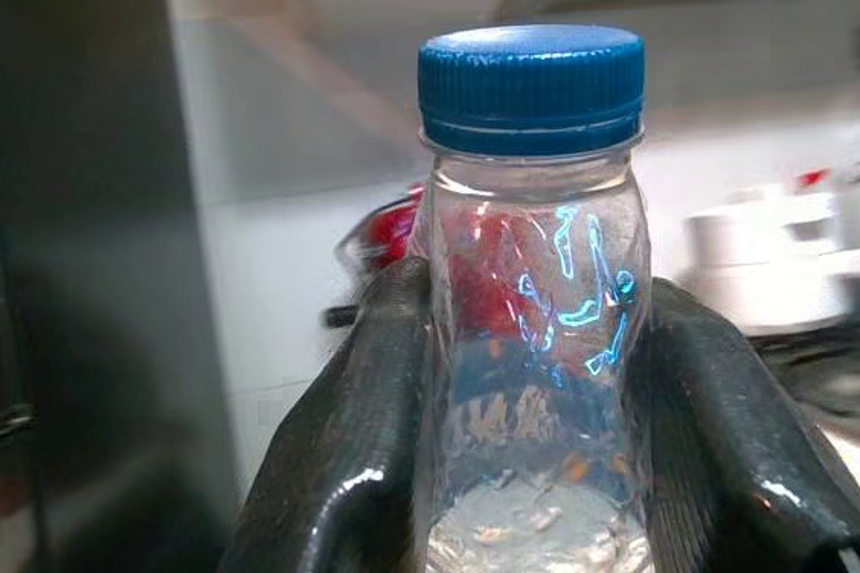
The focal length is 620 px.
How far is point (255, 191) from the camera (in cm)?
88.2
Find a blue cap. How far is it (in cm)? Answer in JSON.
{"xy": [532, 89], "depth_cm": 6.6}
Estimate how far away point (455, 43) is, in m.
0.08
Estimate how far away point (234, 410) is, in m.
0.87
